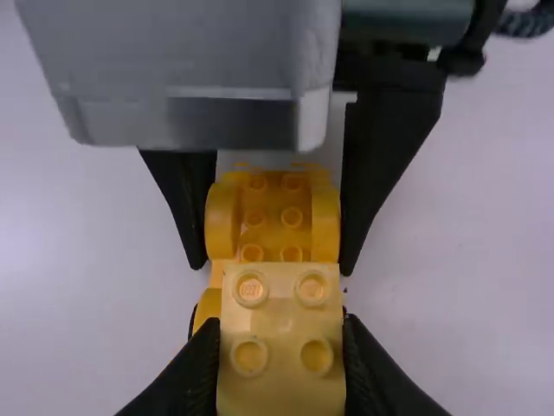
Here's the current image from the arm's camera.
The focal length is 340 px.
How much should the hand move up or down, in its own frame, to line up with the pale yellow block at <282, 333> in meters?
up 0.004
